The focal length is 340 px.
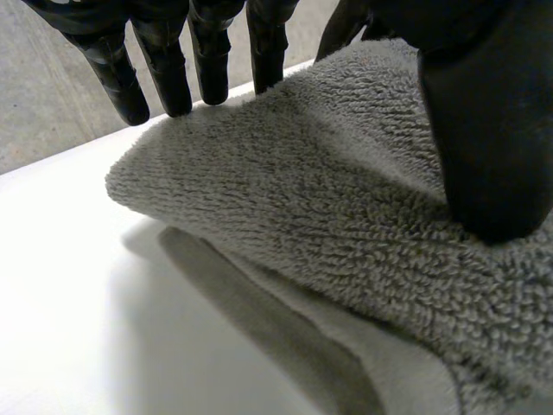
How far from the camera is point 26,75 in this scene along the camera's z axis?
0.52 m

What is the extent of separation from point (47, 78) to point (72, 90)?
0.117 ft

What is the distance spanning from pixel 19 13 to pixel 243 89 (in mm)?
377

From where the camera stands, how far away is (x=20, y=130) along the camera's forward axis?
1.738ft

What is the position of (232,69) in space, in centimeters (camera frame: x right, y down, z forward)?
(-9.8, -30.4, 72.9)

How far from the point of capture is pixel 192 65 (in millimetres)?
670

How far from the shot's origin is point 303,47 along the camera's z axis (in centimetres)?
83.7

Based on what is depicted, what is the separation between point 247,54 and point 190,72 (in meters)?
0.15

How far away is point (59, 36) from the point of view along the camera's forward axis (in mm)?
531

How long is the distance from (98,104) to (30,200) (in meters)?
0.26

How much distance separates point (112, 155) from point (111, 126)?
0.485 feet

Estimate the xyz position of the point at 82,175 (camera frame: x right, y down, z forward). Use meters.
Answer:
(-0.257, -0.047, 0.444)

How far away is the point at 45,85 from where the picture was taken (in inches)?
21.08

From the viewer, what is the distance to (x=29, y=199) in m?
0.41

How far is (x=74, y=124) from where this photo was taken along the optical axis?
1.881 feet

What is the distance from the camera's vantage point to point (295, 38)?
0.81 meters

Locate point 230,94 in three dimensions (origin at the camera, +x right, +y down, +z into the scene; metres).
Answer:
(-0.096, -0.237, 0.694)

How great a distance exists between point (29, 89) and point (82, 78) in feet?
0.26
